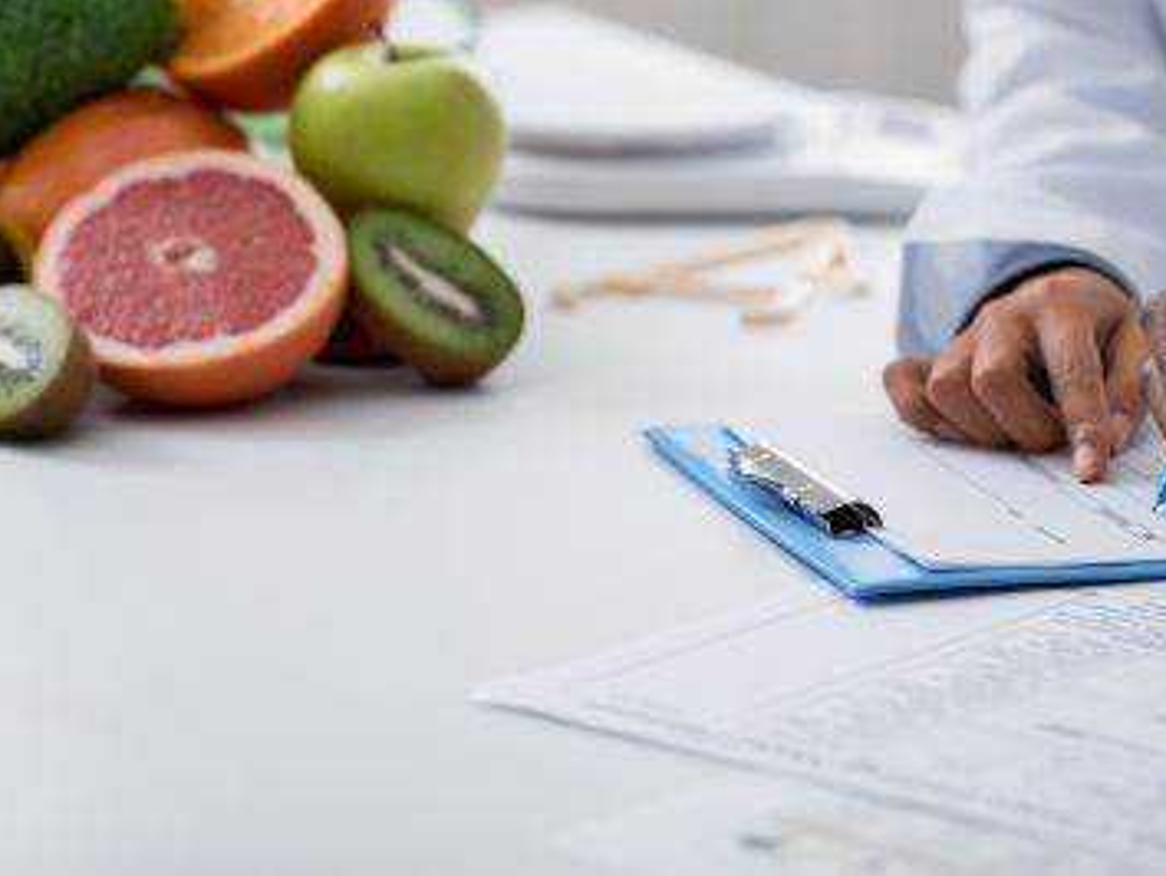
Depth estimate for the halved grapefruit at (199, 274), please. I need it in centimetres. The camera is 160.7 centimetres from the halved grapefruit at (199, 274).
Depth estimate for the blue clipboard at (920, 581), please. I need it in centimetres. The camera is 133.1 centimetres from the blue clipboard at (920, 581).
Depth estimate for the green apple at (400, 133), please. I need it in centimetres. The camera is 164.4 centimetres from the green apple at (400, 133).
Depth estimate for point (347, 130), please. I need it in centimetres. The camera is 164.6 centimetres from point (347, 130).
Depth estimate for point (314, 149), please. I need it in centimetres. The camera is 165.0 centimetres from point (314, 149).
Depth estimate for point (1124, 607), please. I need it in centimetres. The camera is 132.2 centimetres from point (1124, 607).
